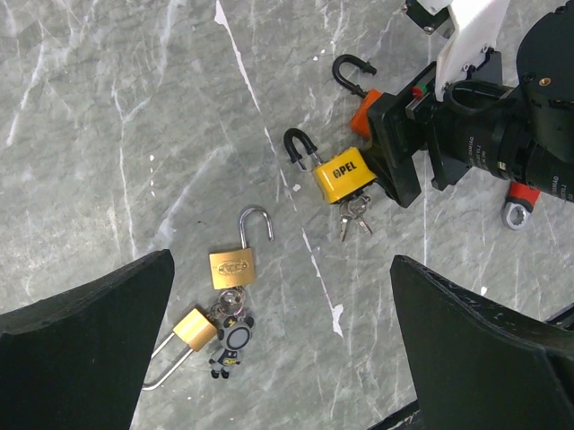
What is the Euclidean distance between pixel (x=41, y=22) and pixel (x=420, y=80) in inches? 11.3 inches
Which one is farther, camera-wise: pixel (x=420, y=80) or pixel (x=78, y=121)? pixel (x=78, y=121)
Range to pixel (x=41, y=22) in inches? 11.7 inches
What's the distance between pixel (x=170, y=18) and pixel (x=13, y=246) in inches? 8.7 inches
